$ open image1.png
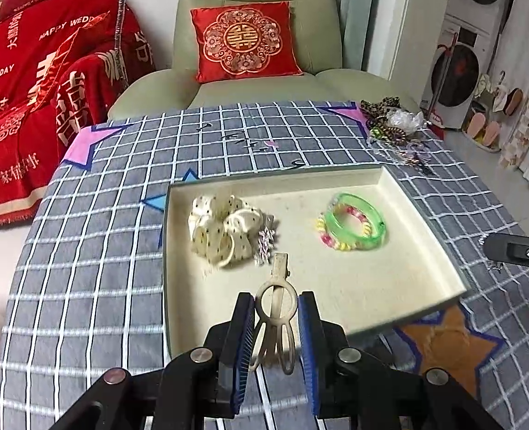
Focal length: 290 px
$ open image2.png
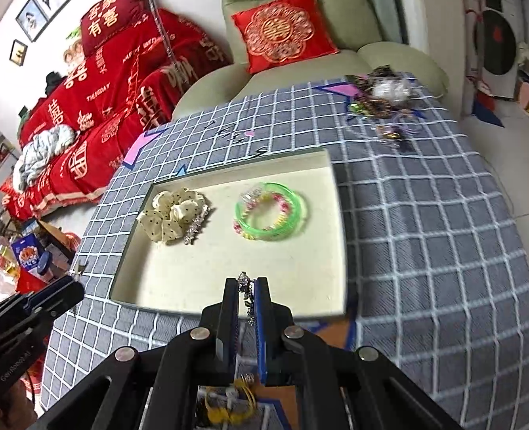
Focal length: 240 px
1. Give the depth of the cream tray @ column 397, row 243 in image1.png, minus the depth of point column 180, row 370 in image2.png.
10.4 in
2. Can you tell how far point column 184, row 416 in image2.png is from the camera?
Roughly 1.5 in
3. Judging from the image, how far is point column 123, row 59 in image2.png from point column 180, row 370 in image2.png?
Roughly 74.7 in
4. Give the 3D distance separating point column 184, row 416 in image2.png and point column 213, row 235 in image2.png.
Roughly 11.1 in
